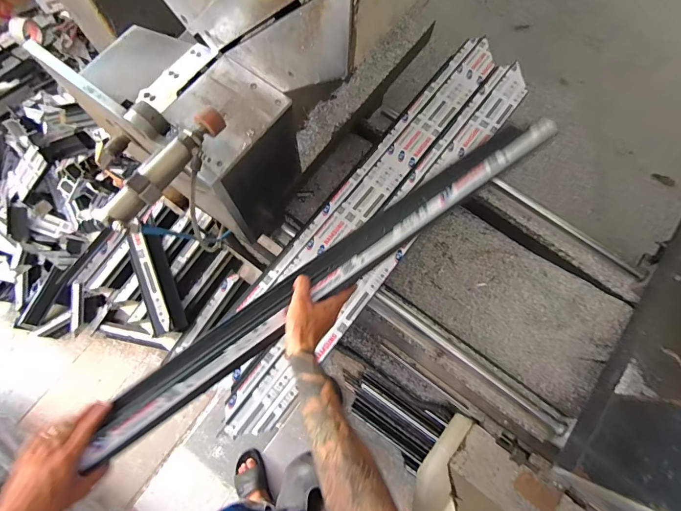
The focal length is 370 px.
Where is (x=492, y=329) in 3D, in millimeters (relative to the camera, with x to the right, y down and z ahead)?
(412, 201, 999)

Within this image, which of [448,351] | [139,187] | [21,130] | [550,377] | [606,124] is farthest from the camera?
[606,124]

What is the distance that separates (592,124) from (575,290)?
2.995 ft

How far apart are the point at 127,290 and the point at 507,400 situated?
3.020 ft

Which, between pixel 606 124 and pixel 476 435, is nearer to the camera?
pixel 476 435

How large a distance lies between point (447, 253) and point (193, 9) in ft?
2.661

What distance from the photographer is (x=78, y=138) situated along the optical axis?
1.157 metres

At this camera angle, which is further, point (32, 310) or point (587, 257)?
point (32, 310)

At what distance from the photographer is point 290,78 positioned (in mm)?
582

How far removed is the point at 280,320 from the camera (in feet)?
1.767

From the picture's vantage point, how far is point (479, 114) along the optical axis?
89.9cm

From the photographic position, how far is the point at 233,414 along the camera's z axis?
2.307 feet

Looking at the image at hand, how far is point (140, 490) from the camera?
1.238 meters

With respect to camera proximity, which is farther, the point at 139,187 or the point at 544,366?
the point at 544,366

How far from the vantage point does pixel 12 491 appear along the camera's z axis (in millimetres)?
437

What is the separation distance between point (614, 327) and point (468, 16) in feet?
4.166

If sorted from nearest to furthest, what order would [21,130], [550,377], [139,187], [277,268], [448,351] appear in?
[139,187], [277,268], [448,351], [550,377], [21,130]

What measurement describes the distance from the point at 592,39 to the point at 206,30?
133.1 centimetres

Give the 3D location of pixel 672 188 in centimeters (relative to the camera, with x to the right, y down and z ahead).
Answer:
(140.5, -28.4, 155.4)

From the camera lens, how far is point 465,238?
106.3 cm

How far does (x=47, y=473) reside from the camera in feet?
1.466

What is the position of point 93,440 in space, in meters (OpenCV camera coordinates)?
(-0.327, 0.244, 0.487)

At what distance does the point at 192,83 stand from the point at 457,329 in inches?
32.99
